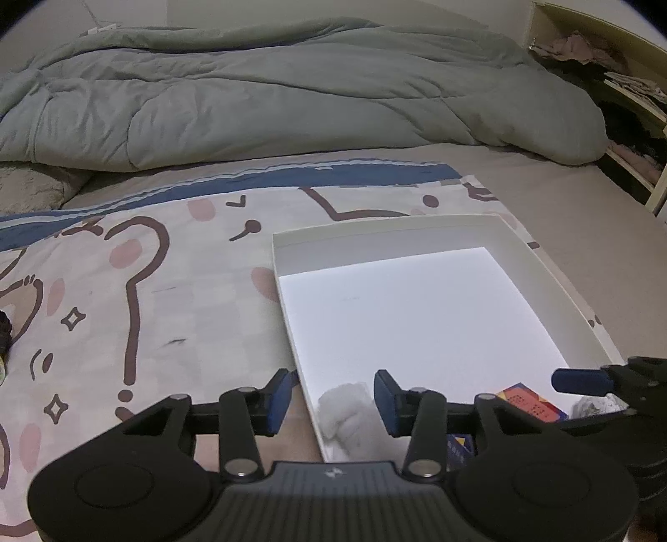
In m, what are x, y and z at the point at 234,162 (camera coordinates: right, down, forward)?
(-0.168, -0.242, 0.475)

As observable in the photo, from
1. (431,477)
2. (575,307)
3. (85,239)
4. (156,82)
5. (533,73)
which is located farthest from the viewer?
(533,73)

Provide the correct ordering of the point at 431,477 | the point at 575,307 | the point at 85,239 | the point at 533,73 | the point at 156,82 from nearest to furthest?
the point at 431,477
the point at 575,307
the point at 85,239
the point at 156,82
the point at 533,73

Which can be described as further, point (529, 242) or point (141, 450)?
point (529, 242)

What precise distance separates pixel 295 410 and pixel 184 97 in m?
0.541

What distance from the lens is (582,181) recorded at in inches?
24.97

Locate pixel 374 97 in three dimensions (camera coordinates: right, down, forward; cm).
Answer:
(8.1, -39.8, 50.0)

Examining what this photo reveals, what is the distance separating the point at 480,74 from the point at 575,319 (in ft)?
2.401

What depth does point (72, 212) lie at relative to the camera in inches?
13.83

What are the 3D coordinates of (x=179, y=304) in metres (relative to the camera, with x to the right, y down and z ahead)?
(-0.142, 0.000, 0.264)

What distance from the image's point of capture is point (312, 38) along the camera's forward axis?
2.029ft

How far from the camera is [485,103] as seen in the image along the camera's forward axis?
55.1 centimetres

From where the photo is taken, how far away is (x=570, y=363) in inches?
10.04

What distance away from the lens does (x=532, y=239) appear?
0.348m

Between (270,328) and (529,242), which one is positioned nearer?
(270,328)

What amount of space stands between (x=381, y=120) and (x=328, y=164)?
0.175 metres

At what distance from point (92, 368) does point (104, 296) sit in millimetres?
82

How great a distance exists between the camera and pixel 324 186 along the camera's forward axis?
395mm

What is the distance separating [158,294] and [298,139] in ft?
1.205

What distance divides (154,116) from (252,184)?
0.255 m

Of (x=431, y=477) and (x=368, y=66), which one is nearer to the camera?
(x=431, y=477)

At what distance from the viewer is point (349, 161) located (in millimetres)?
468

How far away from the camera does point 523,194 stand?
0.503 meters
